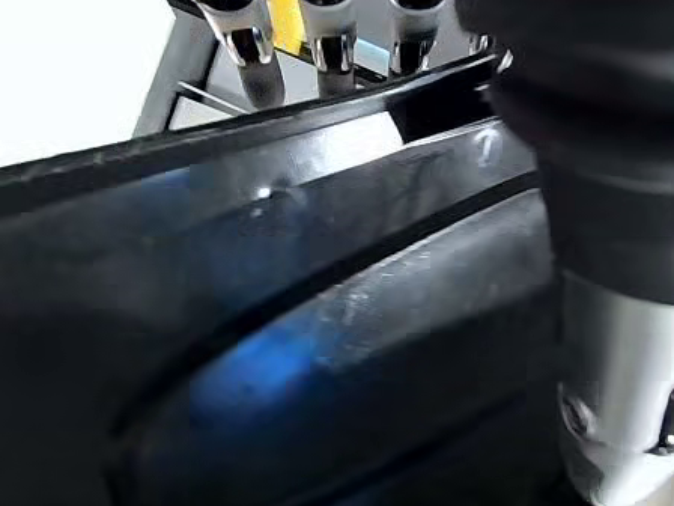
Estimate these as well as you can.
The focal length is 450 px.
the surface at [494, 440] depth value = 15.7 cm
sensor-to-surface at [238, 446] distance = 13.2 cm
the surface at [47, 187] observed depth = 9.7 cm
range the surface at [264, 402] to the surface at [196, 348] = 2.4 cm
